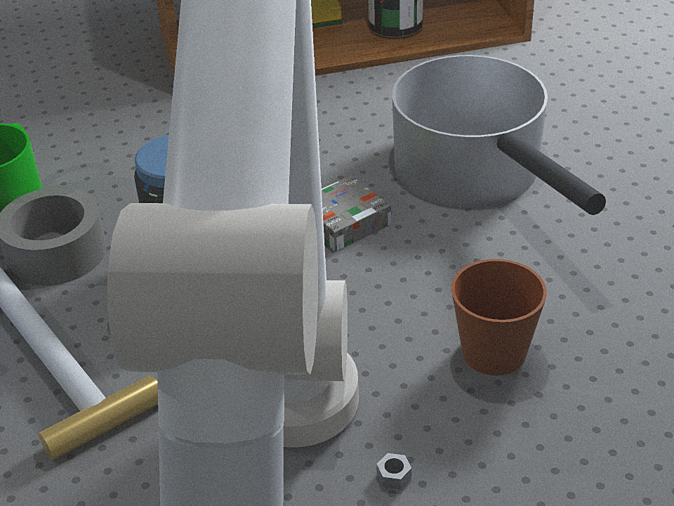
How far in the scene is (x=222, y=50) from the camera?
1.899 ft

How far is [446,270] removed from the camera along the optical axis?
3.712 feet

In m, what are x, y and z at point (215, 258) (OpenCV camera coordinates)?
(-0.057, 0.003, 0.519)

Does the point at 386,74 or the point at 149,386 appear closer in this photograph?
the point at 149,386

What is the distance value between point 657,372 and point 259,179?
1.916 feet

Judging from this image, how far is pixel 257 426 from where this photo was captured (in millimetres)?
548

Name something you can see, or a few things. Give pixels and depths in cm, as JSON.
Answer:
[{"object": "box", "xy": [352, 212], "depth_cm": 116.8}, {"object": "hammer", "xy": [73, 381], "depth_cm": 99.5}]

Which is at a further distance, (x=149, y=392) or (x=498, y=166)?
(x=498, y=166)

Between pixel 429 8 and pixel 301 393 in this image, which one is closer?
pixel 301 393

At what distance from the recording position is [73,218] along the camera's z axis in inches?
46.91

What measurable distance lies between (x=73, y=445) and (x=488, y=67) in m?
0.643

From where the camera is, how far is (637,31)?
58.93 inches

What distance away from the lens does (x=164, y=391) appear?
55.1 cm

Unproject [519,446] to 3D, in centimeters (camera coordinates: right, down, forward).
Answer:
(15.7, 16.7, 95.0)

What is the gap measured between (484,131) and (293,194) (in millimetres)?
553

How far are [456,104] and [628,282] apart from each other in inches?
12.98

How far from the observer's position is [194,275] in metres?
0.517

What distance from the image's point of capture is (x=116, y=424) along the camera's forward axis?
3.197 feet
